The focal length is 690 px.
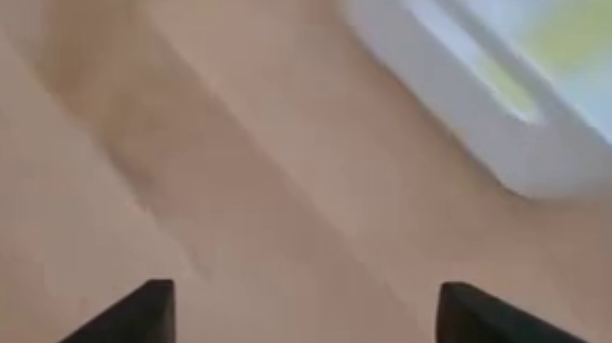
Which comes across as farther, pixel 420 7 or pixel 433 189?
pixel 433 189

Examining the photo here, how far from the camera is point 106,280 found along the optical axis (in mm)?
244

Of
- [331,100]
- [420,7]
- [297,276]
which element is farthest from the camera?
[331,100]

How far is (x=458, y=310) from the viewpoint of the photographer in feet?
0.325

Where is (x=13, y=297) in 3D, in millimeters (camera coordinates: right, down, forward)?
(-105, 45, 239)

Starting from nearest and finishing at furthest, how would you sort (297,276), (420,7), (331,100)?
(420,7) < (297,276) < (331,100)

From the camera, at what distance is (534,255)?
261mm

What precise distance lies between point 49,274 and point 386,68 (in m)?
0.151

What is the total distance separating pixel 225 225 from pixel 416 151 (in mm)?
78

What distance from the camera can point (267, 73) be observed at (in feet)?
0.894

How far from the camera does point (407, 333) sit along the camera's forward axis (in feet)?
0.814

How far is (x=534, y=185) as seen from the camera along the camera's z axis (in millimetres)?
246

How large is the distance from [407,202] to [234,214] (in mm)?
65

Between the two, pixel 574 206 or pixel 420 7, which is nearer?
pixel 420 7

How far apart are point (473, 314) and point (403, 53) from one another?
0.173 meters

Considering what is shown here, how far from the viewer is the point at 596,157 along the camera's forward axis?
7.83 inches

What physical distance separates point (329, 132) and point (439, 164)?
0.044m

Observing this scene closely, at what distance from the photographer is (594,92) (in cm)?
27.9

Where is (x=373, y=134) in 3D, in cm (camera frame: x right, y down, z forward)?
(2.6, -1.4, 26.9)

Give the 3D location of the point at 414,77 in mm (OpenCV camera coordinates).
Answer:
(40, -35, 264)

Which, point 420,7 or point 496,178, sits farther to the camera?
point 496,178

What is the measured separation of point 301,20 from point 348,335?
0.125m

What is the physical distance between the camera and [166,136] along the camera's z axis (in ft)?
0.857
